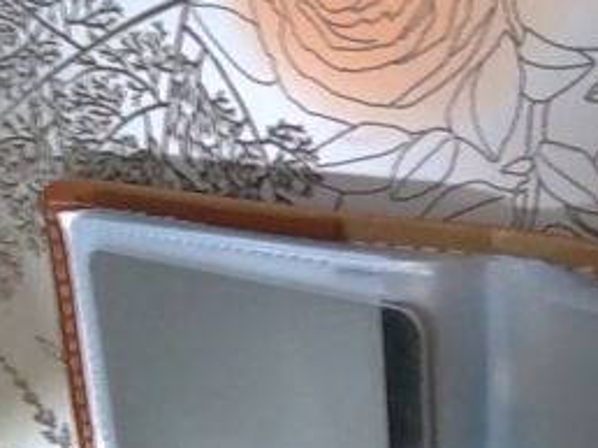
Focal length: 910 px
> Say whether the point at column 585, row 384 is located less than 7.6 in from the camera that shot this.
Yes
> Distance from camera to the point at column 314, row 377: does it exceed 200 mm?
No
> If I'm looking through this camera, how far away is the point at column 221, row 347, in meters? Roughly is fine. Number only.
0.11
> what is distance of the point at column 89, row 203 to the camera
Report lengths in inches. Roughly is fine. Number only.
6
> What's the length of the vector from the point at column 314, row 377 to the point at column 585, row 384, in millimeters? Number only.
33
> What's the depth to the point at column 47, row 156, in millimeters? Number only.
146
